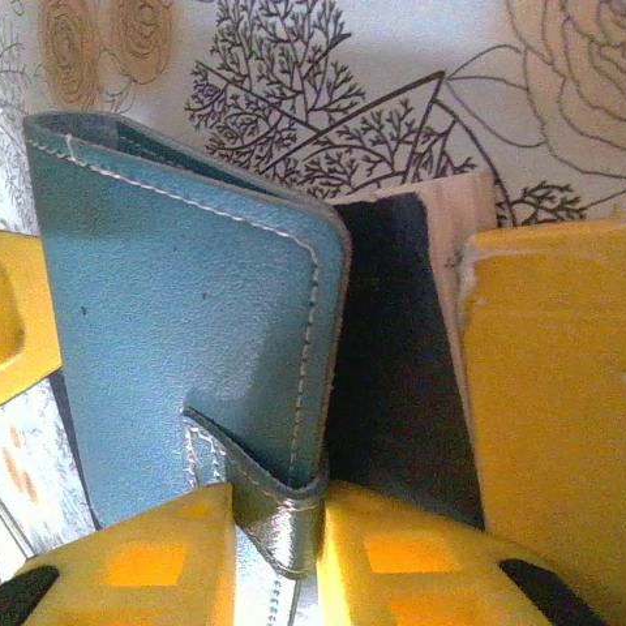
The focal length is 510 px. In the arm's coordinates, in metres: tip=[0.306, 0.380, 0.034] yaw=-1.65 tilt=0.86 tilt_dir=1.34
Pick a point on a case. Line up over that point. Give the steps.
Case: at (175, 339)
Spot straight below the gripper: (344, 464)
Gap right in the image: about -0.013 m
Gap up in the image: about 0.032 m
Image right, in the arm's axes = (cos(yaw), sin(yaw)) = (cos(-1.65), sin(-1.65)) = (-0.079, -0.997)
Image up, in the arm's axes = (-sin(yaw), cos(yaw)) = (0.997, -0.079)
Move = gap right * image right + gap up * image up = -0.013 * (-0.079, -0.997) + 0.032 * (0.997, -0.079) = (0.033, 0.010) m
Target = tip + move = (0.306, 0.380) + (0.033, 0.010) = (0.339, 0.390) m
Distance to move = sqrt(0.033^2 + 0.010^2) = 0.034 m
Lined up already (within 0.02 m)? 0.034 >= 0.02, so no
